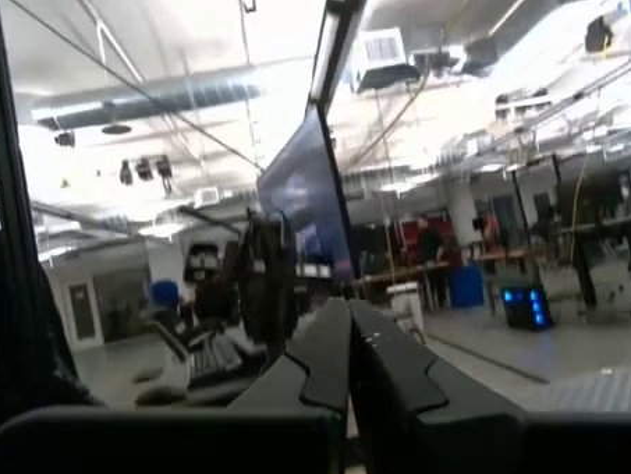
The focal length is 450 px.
Q: depth from camera for pixel (295,154)
(in m) Answer in JSON.
A: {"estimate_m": 1.27}
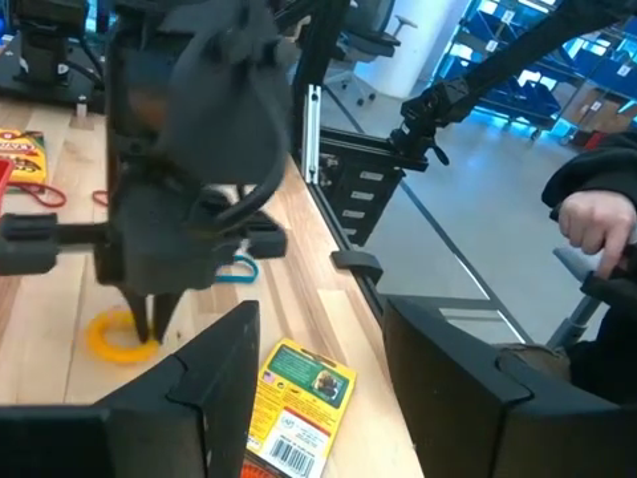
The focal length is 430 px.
Q: depth from camera for pixel (401,193)
(in m) Answer in JSON.
A: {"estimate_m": 2.86}
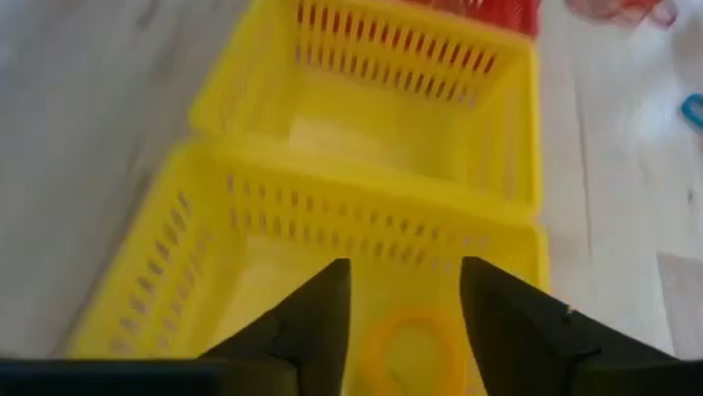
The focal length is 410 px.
Q: depth from camera for pixel (504,85)
(in m) Answer in JSON.
A: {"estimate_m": 0.23}
